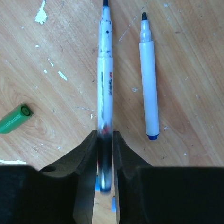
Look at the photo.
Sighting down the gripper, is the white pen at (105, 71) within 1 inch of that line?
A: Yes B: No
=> B
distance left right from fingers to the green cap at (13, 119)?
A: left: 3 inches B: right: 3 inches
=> A
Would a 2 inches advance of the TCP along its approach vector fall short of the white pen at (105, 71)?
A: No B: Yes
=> A
